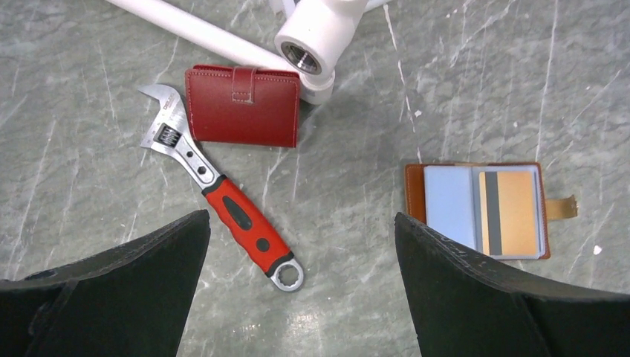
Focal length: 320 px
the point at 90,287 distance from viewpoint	7.1 centimeters
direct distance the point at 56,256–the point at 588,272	55.7 centimeters
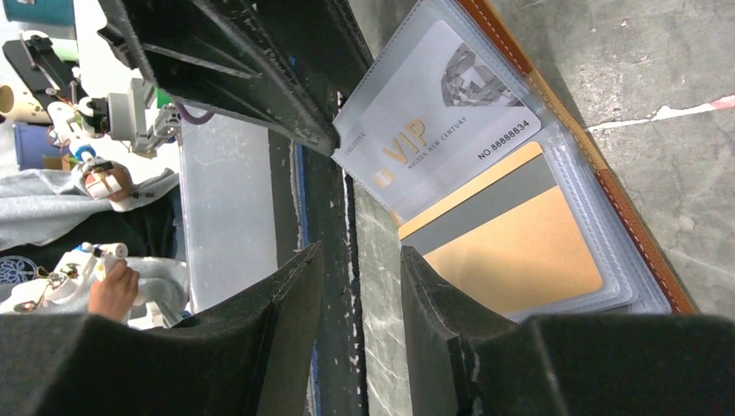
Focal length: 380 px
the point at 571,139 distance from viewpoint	12.8 centimeters
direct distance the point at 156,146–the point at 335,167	79.7 centimeters
